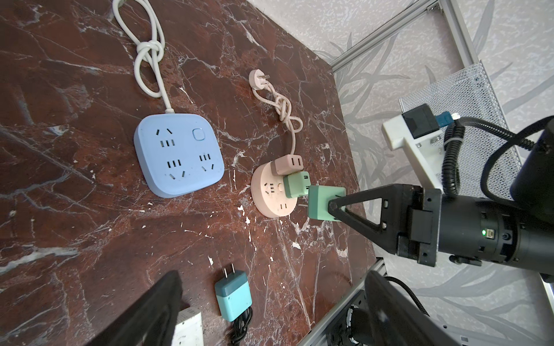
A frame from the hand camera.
1. xyz of the green plug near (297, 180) relative to the camera, in cm, axes x right, y down, z forward.
(3.9, 1.5, 35.4)
2. How far is the blue square power strip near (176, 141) from the closed-fingertip point along each camera axis (x right, y down, z forward)? Report x, y, z in cm, measured from the fingertips.
(-12.7, -8.8, 15.5)
3. Please determine the vector pointing from the gripper's fingertips to the round beige socket, with components in cm along the camera axes (x right, y down, z forward).
(-0.6, -0.1, 25.1)
